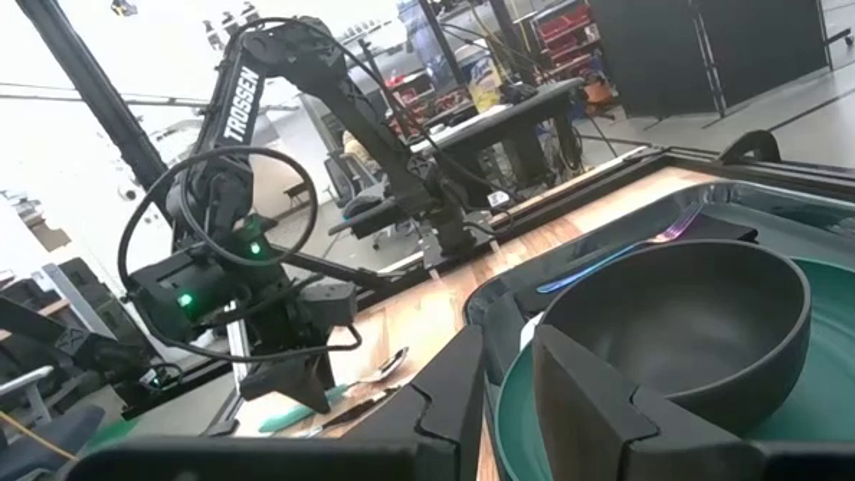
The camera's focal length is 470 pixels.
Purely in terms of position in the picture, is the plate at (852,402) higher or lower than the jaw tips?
lower
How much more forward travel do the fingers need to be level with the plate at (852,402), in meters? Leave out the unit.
0.113
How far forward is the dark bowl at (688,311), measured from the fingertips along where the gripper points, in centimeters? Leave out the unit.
19.6
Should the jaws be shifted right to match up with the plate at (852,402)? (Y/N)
Y
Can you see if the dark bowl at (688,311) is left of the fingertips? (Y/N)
N
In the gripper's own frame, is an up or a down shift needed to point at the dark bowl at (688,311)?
down
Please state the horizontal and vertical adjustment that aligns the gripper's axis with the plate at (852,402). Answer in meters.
0.200 to the right, 0.103 down
